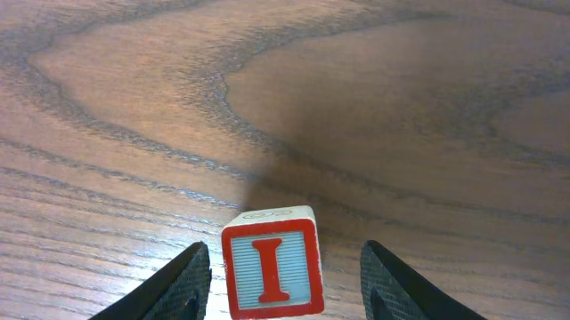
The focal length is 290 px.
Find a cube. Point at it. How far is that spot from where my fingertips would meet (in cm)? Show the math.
Where the fingertips would meet: at (281, 264), depth ≈ 9.5 cm
Cube: at (270, 240), depth ≈ 8.2 cm
Forward = object depth - fingertip depth = 8.2 - 9.5 = -1.3 cm
Right of the fingertips ≈ -0.3 cm
Down from the fingertips ≈ -1.2 cm
Distance = √(forward² + right² + down²) = √((-1.3)² + (-0.3)² + (-1.2)²) = 1.8 cm
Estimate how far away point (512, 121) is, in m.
0.114
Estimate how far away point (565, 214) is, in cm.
11.2
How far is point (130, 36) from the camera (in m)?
0.126
